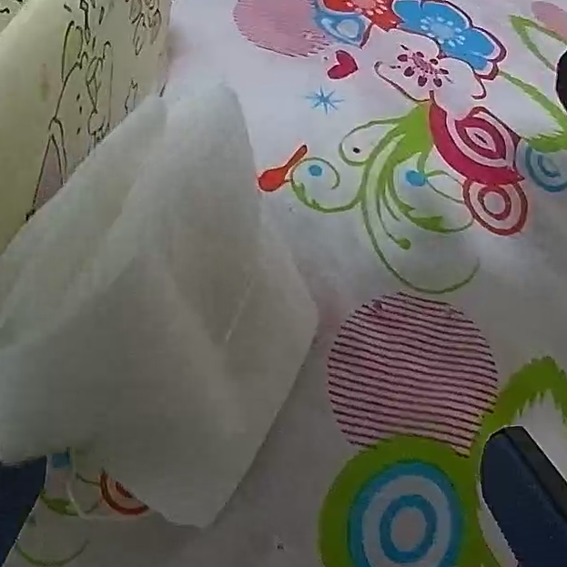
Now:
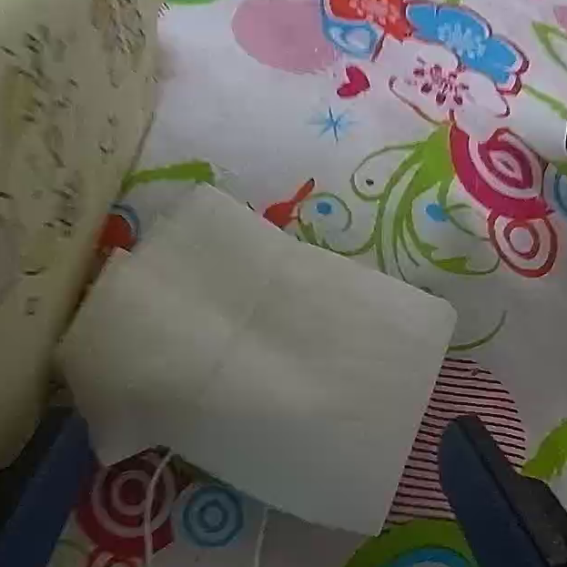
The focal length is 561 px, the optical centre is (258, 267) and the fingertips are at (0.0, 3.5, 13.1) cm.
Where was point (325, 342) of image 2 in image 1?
[315, 285]
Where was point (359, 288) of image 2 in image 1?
[345, 239]
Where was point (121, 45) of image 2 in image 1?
[143, 20]
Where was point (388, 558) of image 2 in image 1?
[376, 469]
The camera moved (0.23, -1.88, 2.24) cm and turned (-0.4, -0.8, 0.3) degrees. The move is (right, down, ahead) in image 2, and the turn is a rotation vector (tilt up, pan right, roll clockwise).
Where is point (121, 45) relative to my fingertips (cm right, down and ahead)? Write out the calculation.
Match in image 1: (143, 20)
Lens distortion: too large to triangulate
Estimated depth ≈ 13.4 cm
Right of the camera ≈ -3.6 cm
Down from the camera ≈ -5.8 cm
From the fingertips = (right, down, depth) − fingertips = (-3.6, -5.8, 13.4) − (0.0, 3.5, 13.1) = (-3.6, -9.3, 0.3) cm
Would closing now pinch that exact spot? no
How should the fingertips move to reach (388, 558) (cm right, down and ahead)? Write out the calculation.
Match in image 1: (376, 469)
Lens distortion: too large to triangulate
Estimated depth ≈ 13.0 cm
Right of the camera ≈ 3.4 cm
Down from the camera ≈ 7.6 cm
From the fingertips = (right, down, depth) − fingertips = (3.4, 7.6, 13.0) − (0.0, 3.5, 13.1) = (3.4, 4.1, -0.1) cm
Would closing now pinch that exact spot? no
